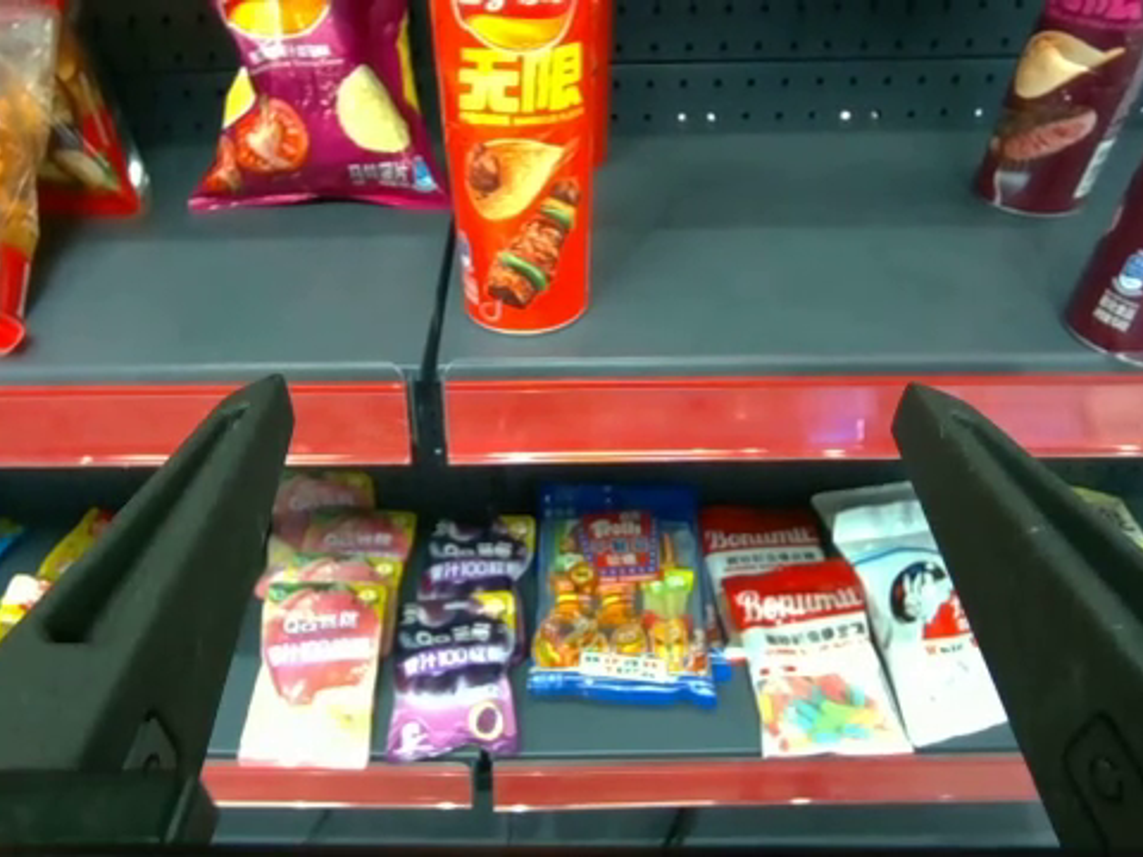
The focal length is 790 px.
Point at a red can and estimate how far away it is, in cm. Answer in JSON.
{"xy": [522, 155], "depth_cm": 33.6}
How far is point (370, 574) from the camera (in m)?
0.73
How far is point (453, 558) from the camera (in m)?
0.77
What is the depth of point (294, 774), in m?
0.64
